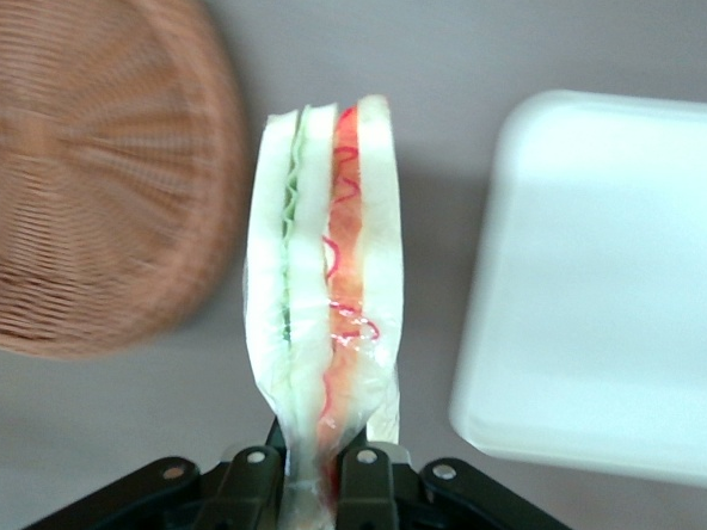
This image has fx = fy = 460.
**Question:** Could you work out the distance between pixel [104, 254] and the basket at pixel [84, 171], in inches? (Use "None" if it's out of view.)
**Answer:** Roughly 2.4 inches

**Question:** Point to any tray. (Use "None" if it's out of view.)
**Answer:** [620, 288]

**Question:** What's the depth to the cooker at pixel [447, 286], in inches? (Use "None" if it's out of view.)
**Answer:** None

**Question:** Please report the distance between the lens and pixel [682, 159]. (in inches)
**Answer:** Roughly 11.1 inches

